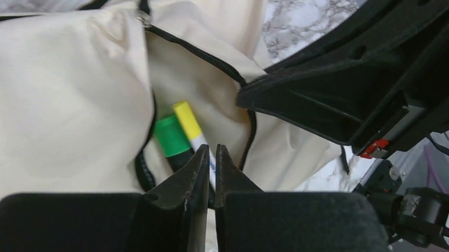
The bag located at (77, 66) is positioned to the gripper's left.
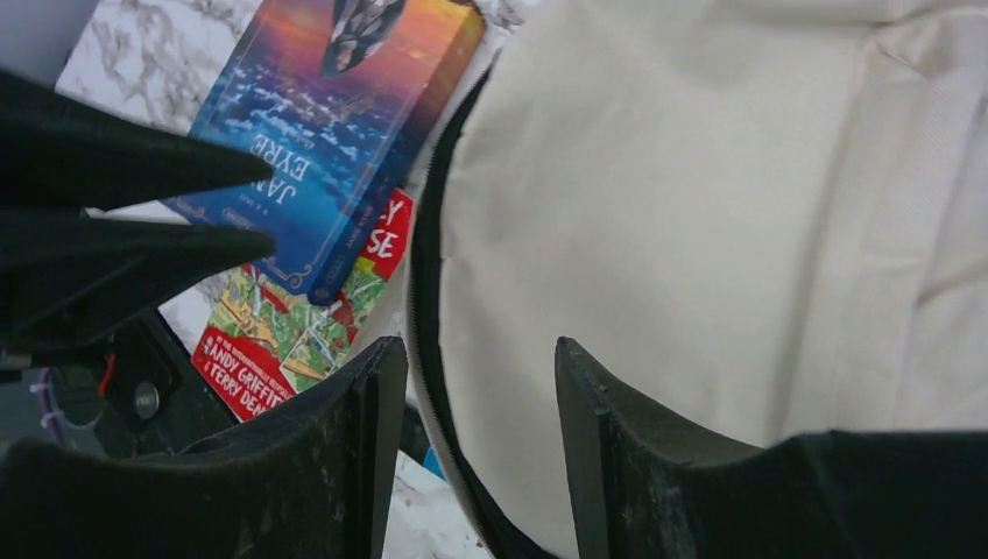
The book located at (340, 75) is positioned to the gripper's left.
